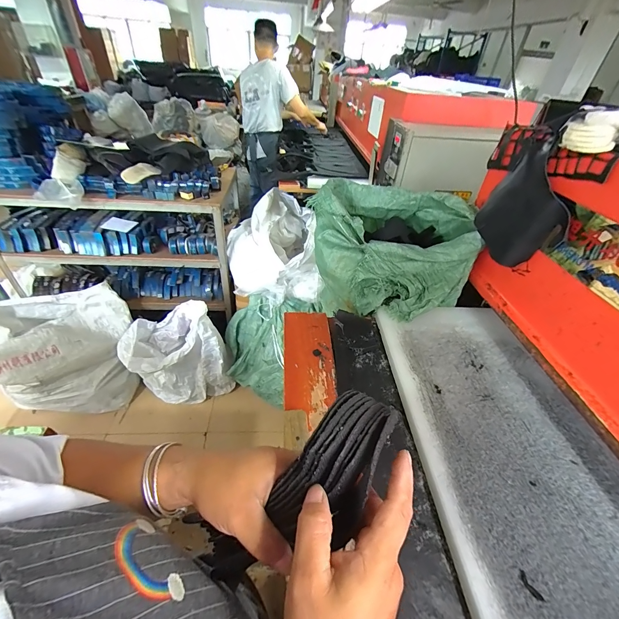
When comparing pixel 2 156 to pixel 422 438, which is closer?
pixel 422 438

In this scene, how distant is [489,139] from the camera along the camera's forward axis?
3.330ft

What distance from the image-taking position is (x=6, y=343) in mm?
1270

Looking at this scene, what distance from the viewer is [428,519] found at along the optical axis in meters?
0.467

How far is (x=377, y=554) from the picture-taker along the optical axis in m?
0.193

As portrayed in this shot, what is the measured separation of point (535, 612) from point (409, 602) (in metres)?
0.148

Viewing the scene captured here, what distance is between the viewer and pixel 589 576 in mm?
393

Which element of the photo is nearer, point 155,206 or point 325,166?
point 155,206

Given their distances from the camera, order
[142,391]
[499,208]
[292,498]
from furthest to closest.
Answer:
[142,391]
[499,208]
[292,498]

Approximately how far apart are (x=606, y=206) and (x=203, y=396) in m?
1.726

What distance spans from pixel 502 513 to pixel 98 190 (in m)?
1.572

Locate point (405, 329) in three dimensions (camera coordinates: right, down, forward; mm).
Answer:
(237, 49, 737)

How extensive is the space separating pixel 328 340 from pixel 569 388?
464mm

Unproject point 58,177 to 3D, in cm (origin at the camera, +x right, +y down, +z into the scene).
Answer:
(-96.0, -50.5, 114.6)

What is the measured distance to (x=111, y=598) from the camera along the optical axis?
17.4 cm

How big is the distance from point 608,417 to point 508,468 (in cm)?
17.6

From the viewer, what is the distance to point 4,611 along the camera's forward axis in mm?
146

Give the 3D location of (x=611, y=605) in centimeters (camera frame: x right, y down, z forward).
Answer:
(37.6, 36.8, 37.2)

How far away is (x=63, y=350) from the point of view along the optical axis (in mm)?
1334

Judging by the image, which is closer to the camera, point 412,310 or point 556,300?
point 556,300

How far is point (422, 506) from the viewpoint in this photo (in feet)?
1.572

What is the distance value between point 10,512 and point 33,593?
0.168 ft

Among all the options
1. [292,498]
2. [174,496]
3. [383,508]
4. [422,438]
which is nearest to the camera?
[383,508]
